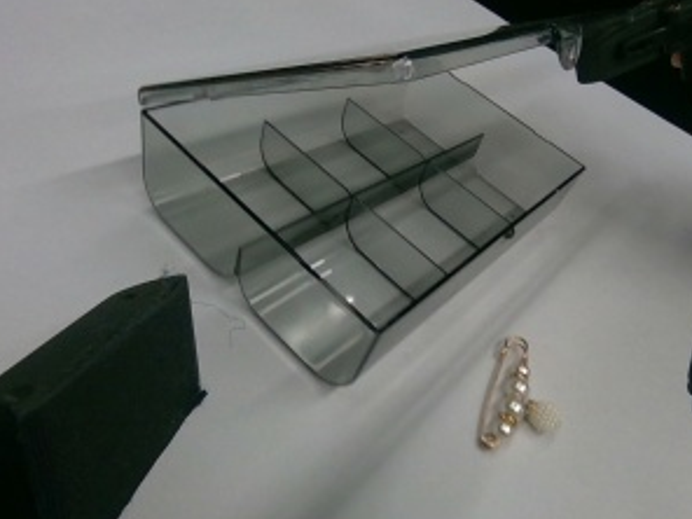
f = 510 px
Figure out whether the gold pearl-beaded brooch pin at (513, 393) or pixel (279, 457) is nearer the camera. pixel (279, 457)
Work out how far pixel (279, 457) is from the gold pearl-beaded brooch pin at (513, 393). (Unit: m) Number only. 0.094
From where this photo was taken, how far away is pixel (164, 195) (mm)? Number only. 205
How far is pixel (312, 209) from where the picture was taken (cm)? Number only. 24.4
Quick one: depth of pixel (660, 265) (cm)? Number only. 30.1
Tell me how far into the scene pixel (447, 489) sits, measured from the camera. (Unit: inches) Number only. 6.6
